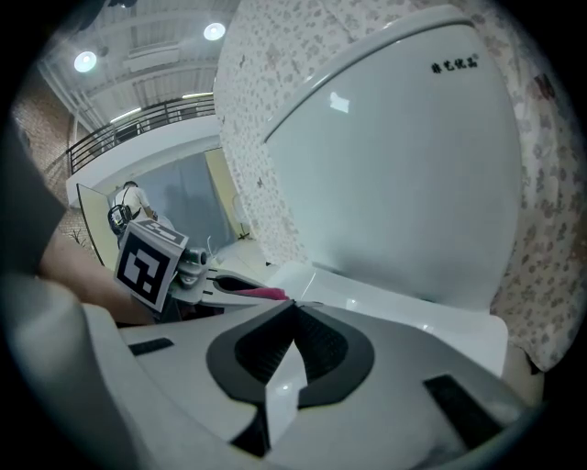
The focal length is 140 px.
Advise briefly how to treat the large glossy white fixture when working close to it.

Touch it gently; avoid knocking or scratching it.

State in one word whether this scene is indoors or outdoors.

Indoors

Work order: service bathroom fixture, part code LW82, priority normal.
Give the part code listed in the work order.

LW82

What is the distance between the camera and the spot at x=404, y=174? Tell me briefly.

That's 0.4 ft.

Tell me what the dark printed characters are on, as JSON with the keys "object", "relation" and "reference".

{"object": "dark printed characters", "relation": "on", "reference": "glossy white fixture"}

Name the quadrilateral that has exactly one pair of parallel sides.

A trapezoid (trapezium)

